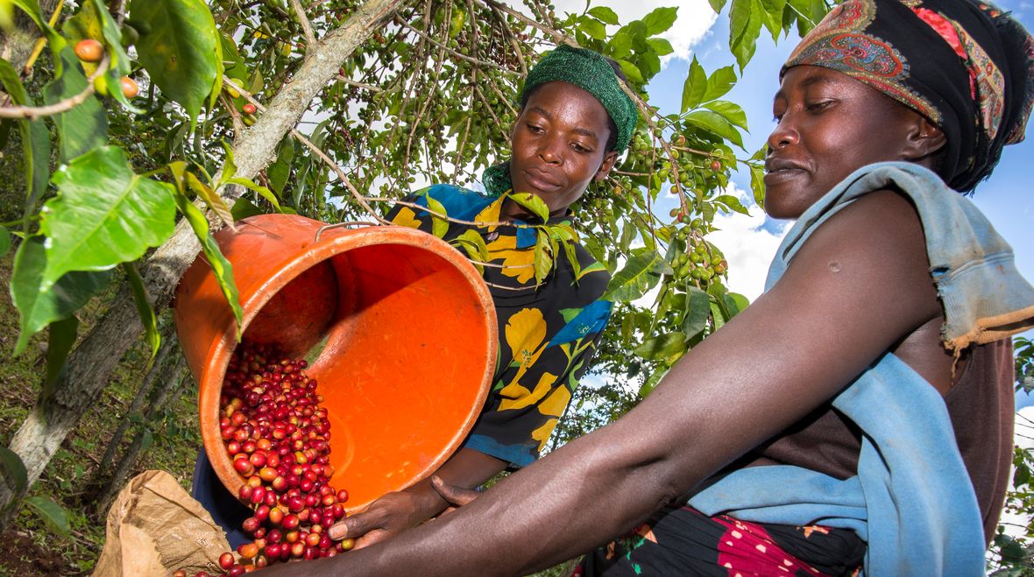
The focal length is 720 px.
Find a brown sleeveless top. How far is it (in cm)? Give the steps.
Location: (969, 424)
Opposite edges: (740, 461), (1012, 418)
Size in the image = sqrt((1012 - 740)**2 + (461 - 418)**2) = 275 px
Actual size ~ 28.3 cm
Depth = focal length * actual size / size in the image = 720 * 28.3 / 275 = 74.1 cm
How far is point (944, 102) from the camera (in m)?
0.792
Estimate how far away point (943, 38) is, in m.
0.806
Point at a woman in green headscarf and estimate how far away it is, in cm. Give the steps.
Location: (527, 307)
Opposite edges: (435, 514), (589, 51)
Size in the image = sqrt((589 - 435)**2 + (514 - 51)**2) = 488 px
Actual size ~ 84.8 cm
Depth = focal length * actual size / size in the image = 720 * 84.8 / 488 = 125.1 cm
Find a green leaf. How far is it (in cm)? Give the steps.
Location: (212, 256)
Opposite edges: (178, 193), (240, 337)
Size in the image = sqrt((240 - 178)**2 + (337 - 193)**2) = 157 px
Actual size ~ 11.3 cm
Depth = focal length * actual size / size in the image = 720 * 11.3 / 157 = 51.8 cm
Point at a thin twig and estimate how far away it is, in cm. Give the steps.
Location: (314, 149)
Opposite edges: (224, 76), (385, 221)
Size in the image = sqrt((385 - 224)**2 + (221 - 76)**2) = 217 px
Actual size ~ 25.2 cm
Depth = focal length * actual size / size in the image = 720 * 25.2 / 217 = 83.6 cm
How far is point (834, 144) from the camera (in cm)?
80.8
